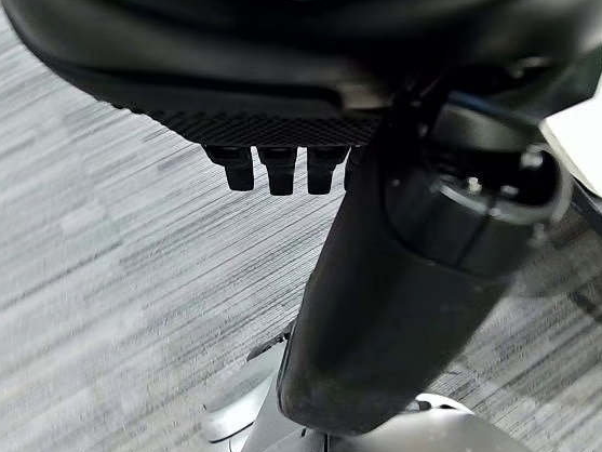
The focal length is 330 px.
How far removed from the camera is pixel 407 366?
0.058 metres

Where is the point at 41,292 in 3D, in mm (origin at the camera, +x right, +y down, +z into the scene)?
(-480, 123, 599)

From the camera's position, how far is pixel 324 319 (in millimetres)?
62

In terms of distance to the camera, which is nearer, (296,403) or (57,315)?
(296,403)

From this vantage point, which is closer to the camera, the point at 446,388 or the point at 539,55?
the point at 539,55

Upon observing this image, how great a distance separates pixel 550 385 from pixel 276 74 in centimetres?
76.8

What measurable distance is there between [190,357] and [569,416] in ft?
2.242

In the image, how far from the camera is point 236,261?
0.626m

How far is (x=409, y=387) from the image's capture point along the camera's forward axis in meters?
0.062

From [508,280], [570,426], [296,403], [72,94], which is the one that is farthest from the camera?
[72,94]

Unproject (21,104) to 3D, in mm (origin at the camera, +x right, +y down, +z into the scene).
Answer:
(-614, -266, 720)

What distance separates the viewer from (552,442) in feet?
1.818

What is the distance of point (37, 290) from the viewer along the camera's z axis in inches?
23.62

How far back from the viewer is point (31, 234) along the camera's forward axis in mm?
631

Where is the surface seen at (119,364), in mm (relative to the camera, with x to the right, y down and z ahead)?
(-320, 246, 569)

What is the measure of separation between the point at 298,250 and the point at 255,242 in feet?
0.283

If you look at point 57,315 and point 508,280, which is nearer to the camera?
point 508,280

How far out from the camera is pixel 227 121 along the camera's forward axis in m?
0.069

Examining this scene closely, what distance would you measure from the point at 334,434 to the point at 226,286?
54.1 cm

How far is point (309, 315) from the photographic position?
0.223 ft

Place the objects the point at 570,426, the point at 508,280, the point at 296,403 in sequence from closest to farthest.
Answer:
the point at 508,280 → the point at 296,403 → the point at 570,426

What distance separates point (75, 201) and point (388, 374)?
2.487ft
